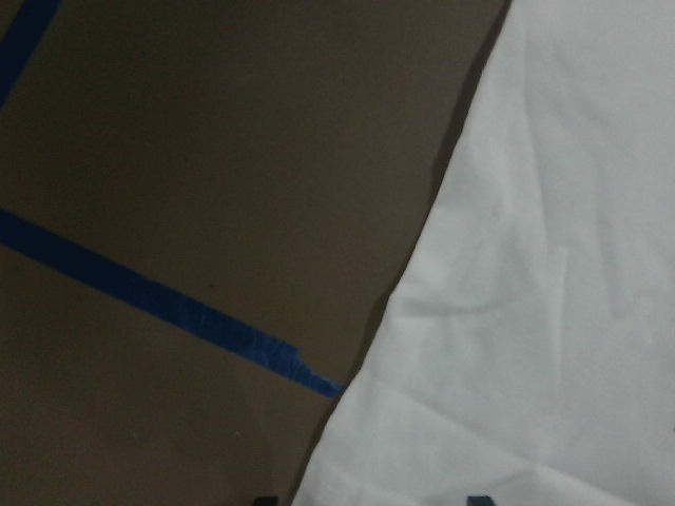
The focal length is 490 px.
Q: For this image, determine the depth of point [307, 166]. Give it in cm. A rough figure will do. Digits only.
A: 16
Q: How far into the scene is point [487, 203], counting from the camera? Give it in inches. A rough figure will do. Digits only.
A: 6
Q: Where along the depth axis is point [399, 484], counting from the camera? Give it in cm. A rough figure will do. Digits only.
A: 16
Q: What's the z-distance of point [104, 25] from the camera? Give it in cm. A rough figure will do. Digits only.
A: 16
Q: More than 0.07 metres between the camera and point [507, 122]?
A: Yes
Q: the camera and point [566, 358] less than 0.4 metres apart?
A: Yes
